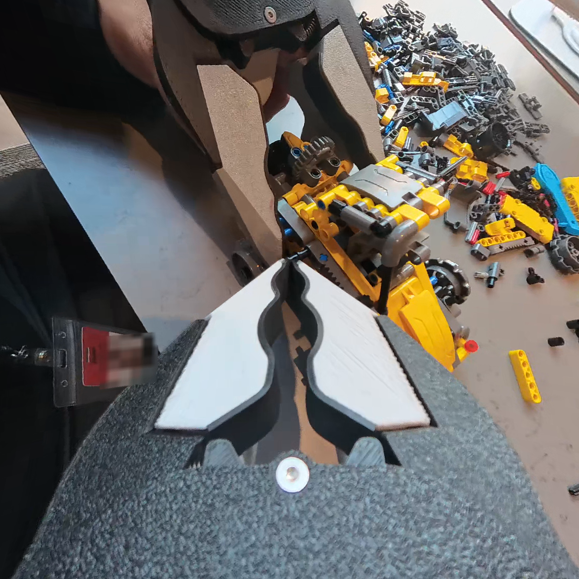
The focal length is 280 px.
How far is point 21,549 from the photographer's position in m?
0.179

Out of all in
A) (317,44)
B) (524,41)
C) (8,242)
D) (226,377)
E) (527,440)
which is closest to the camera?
(226,377)

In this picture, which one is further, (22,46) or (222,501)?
(22,46)

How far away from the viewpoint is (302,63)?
0.527 feet

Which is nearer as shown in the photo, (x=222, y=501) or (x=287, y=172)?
(x=222, y=501)

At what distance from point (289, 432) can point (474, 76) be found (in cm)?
40.6

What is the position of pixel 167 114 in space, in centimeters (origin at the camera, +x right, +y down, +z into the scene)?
(-9.5, -13.6, 22.5)

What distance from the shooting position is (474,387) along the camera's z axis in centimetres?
21.1

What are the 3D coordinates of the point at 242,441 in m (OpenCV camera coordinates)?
(-0.011, 0.037, 0.069)

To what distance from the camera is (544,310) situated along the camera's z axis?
0.250m

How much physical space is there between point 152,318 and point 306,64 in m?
0.170

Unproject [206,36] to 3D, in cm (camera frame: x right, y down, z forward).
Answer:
(-3.5, -10.7, 12.2)

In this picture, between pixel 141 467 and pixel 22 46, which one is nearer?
pixel 141 467

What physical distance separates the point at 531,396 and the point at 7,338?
0.387m

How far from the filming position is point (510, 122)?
0.299m

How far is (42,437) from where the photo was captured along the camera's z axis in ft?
0.668

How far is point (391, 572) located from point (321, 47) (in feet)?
0.637

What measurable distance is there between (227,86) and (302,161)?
0.052 metres

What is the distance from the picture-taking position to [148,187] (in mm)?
203

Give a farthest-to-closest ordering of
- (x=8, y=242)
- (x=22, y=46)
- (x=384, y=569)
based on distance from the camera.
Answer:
(x=8, y=242)
(x=22, y=46)
(x=384, y=569)

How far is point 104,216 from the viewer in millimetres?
190

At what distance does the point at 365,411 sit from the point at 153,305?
0.506 ft

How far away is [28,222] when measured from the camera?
285 mm
